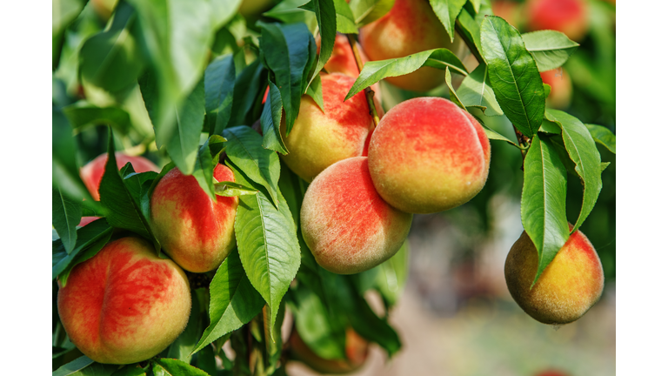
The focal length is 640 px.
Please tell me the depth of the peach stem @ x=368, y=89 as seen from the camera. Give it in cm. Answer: 40.4 cm
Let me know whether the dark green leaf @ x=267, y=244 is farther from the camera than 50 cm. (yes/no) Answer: No
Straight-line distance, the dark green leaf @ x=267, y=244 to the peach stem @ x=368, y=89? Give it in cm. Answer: 12.1 cm
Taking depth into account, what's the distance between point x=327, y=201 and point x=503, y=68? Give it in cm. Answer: 12.6 cm
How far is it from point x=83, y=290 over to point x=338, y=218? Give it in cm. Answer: 14.8 cm
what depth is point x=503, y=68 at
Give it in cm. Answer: 36.6 cm
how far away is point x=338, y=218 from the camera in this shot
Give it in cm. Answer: 36.3 cm
